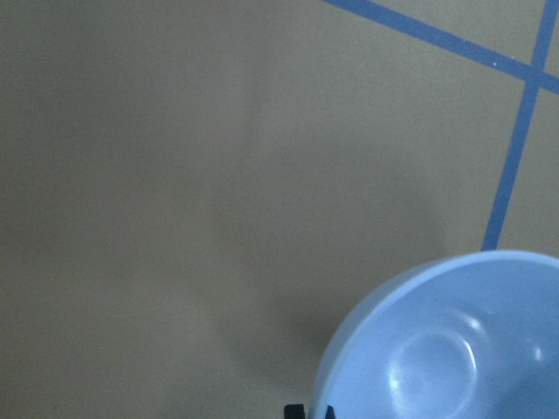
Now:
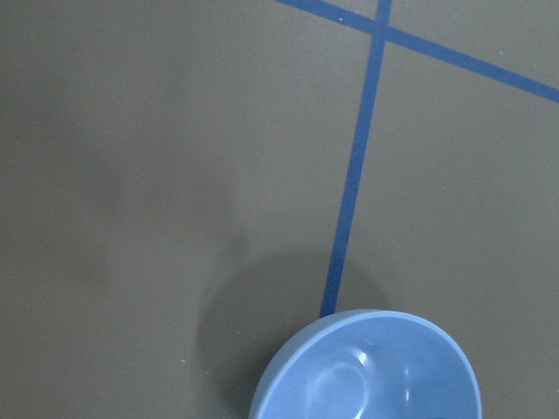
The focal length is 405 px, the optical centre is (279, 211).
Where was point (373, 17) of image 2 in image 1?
[528, 62]
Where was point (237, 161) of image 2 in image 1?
[376, 208]
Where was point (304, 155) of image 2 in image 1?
[445, 205]
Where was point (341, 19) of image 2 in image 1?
[494, 64]
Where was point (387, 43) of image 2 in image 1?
[541, 89]
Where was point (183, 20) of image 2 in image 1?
[336, 60]
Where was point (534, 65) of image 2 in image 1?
out of view
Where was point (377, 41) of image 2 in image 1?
[531, 87]
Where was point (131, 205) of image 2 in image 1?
[269, 246]
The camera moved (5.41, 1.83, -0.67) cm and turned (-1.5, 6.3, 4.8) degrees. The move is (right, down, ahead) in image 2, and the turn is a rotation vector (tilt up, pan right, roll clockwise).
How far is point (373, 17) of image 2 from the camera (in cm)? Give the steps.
In image 1: (528, 62)
Lens distortion: small
With the camera's turn undone = (528, 62) rotated by (1.5, -6.3, -4.8) degrees = (460, 41)
Disparity in x = 460 - 373 = 87 px
Pixels from centre = 460 - 279 = 181 px
Depth = (focal length * move right - pixels from centre * move ahead) / disparity = (405 * 5.41 - 181 * (-0.67)) / 87 = (2191.05 - (-121.27)) / 87 = 2312.32 / 87 = 26.6 cm
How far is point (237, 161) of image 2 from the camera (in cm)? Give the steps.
In image 1: (376, 208)
Lens distortion: small
With the camera's turn undone = (376, 208) rotated by (1.5, -6.3, -4.8) degrees = (329, 191)
Disparity in x = 329 - 237 = 92 px
Pixels from centre = 329 - 279 = 50 px
Depth = (focal length * move right - pixels from centre * move ahead) / disparity = (405 * 5.41 - 50 * (-0.67)) / 92 = (2191.05 - (-33.5)) / 92 = 2224.55 / 92 = 24.2 cm
